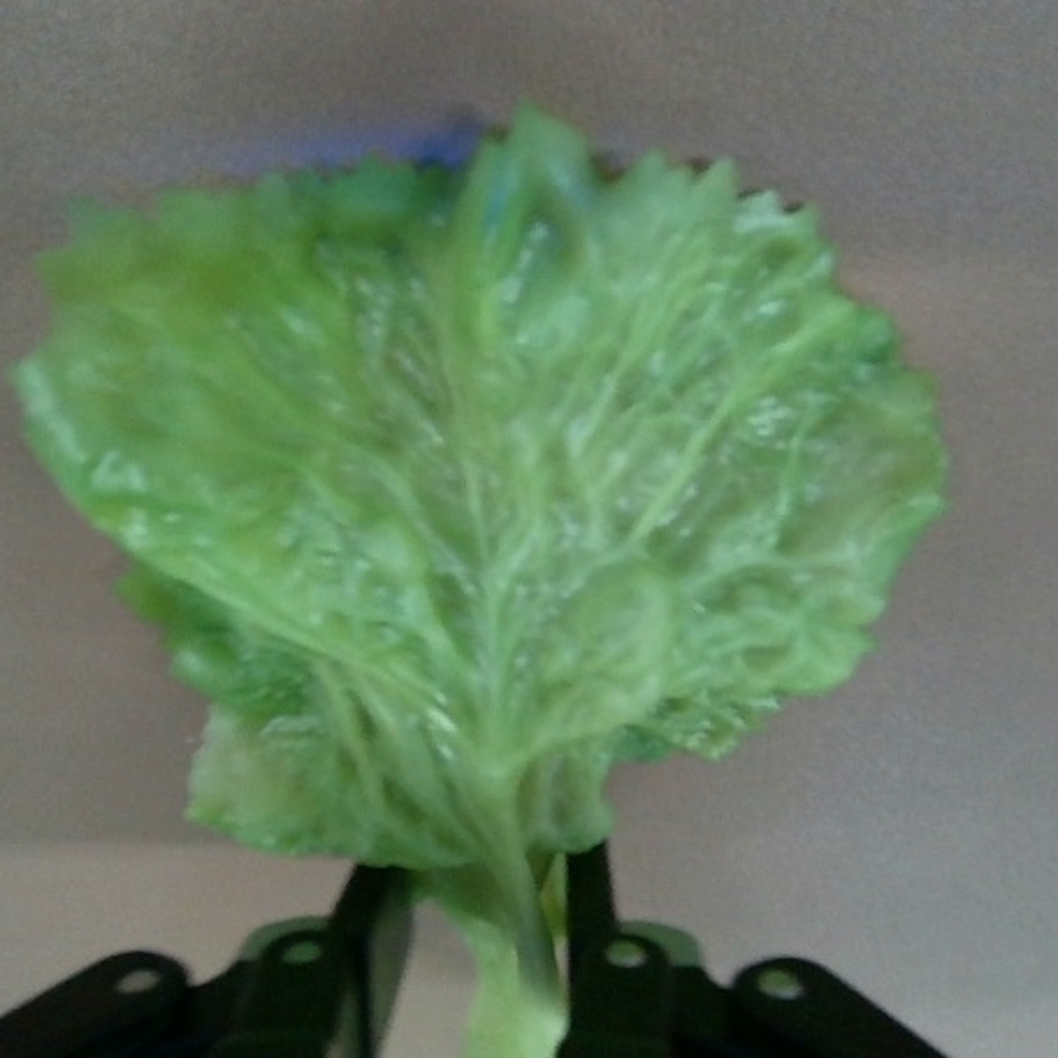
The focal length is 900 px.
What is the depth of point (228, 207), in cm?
9.5
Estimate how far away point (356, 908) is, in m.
0.13
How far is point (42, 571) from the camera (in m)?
0.13
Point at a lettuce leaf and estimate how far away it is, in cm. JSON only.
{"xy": [497, 534], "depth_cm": 10.9}
